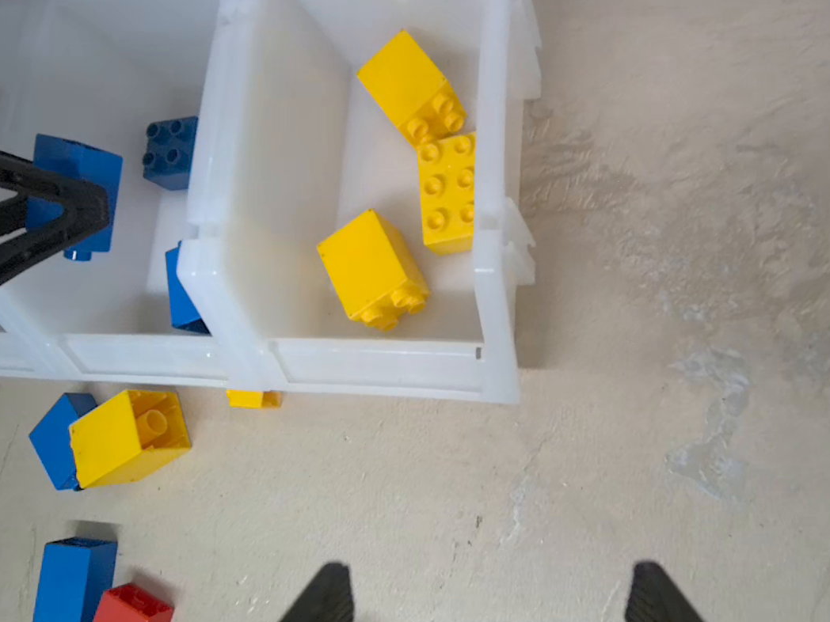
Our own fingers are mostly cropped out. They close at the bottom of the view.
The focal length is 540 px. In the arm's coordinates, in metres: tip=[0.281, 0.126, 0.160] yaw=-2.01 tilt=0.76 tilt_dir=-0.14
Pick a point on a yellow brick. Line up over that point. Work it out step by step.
Yellow brick: pixel (401, 77)
Spot straight below the gripper: (578, 507)
Offset right in the picture ~ -0.069 m
Offset up in the picture ~ 0.183 m
Picture right, in the arm's axes = (cos(yaw), sin(yaw)) = (cos(-2.01), sin(-2.01)) = (-0.425, -0.905)
Picture up, in the arm's axes = (-sin(yaw), cos(yaw)) = (0.905, -0.425)
Move = offset right * picture right + offset up * picture up = -0.069 * (-0.425, -0.905) + 0.183 * (0.905, -0.425) = (0.195, -0.015) m
Goal = tip + move = (0.281, 0.126) + (0.195, -0.015) = (0.476, 0.111) m
Length of the move = sqrt(0.195**2 + (-0.015)**2) = 0.196 m
Lined up before the move (within 0.02 m)? 0.196 >= 0.02, so no
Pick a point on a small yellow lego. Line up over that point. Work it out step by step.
Small yellow lego: pixel (131, 433)
Spot straight below the gripper: (578, 507)
Offset right in the picture ~ -0.210 m
Offset up in the picture ~ 0.032 m
Picture right, in the arm's axes = (cos(yaw), sin(yaw)) = (cos(-2.01), sin(-2.01)) = (-0.425, -0.905)
Picture up, in the arm's axes = (-sin(yaw), cos(yaw)) = (0.905, -0.425)
Move = offset right * picture right + offset up * picture up = -0.210 * (-0.425, -0.905) + 0.032 * (0.905, -0.425) = (0.118, 0.176) m
Goal = tip + move = (0.281, 0.126) + (0.118, 0.176) = (0.399, 0.302) m
Length of the move = sqrt(0.118**2 + 0.176**2) = 0.212 m
Lined up before the move (within 0.02 m)? 0.212 >= 0.02, so no
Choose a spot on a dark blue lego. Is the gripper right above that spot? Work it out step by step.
Dark blue lego: pixel (79, 558)
Spot straight below the gripper: (578, 507)
Offset right in the picture ~ -0.252 m
Offset up in the picture ~ -0.026 m
Picture right, in the arm's axes = (cos(yaw), sin(yaw)) = (cos(-2.01), sin(-2.01)) = (-0.425, -0.905)
Picture up, in the arm's axes = (-sin(yaw), cos(yaw)) = (0.905, -0.425)
Move = offset right * picture right + offset up * picture up = -0.252 * (-0.425, -0.905) + (-0.026) * (0.905, -0.425) = (0.084, 0.239) m
Goal = tip + move = (0.281, 0.126) + (0.084, 0.239) = (0.365, 0.365) m
Length of the move = sqrt(0.084**2 + 0.239**2) = 0.253 m
Lined up (within 0.02 m)? 0.253 >= 0.02, so no
